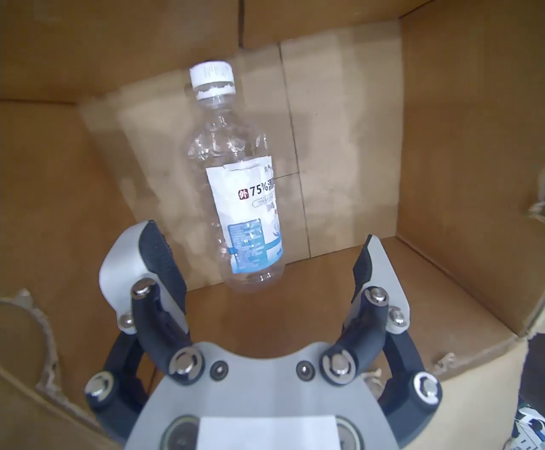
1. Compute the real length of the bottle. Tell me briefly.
Around 17.9 cm long.
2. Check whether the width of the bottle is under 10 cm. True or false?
True
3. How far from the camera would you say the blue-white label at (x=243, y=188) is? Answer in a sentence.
It's roughly 14.8 cm from the lens.
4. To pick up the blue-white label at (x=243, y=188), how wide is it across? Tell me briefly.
The blue-white label at (x=243, y=188): about 4.7 cm.
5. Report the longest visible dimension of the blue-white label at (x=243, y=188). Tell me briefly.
Estimated 8.9 cm.
